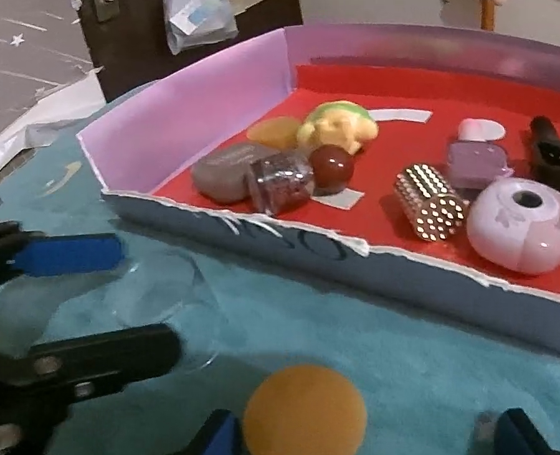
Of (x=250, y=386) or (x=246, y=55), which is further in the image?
(x=246, y=55)

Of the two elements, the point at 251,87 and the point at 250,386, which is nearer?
the point at 250,386

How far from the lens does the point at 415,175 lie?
168 millimetres

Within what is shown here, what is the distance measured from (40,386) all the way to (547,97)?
12.66 inches

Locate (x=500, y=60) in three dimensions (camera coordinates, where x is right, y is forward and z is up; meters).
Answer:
(0.154, 0.237, 0.138)

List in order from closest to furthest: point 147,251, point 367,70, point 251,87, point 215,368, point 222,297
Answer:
point 215,368 < point 222,297 < point 147,251 < point 367,70 < point 251,87

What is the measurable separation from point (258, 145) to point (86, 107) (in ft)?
2.282

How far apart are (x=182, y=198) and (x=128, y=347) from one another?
147mm

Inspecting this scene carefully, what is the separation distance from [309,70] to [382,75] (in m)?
0.071

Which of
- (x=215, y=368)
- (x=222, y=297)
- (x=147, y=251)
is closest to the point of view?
(x=215, y=368)

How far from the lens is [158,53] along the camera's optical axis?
918 millimetres

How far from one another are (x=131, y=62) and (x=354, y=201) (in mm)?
892

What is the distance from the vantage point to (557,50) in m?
0.203

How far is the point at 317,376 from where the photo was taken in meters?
0.106

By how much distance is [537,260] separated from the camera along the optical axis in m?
0.121

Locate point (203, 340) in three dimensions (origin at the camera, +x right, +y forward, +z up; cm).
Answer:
(-3.3, 15.4, -4.6)

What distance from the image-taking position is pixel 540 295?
8.7cm

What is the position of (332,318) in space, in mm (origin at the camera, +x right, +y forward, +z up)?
(20, 146, -36)

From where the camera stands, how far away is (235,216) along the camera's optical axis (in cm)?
14.5

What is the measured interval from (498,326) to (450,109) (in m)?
0.207

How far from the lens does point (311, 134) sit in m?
0.231

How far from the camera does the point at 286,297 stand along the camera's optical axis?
0.160 meters

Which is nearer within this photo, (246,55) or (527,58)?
(527,58)
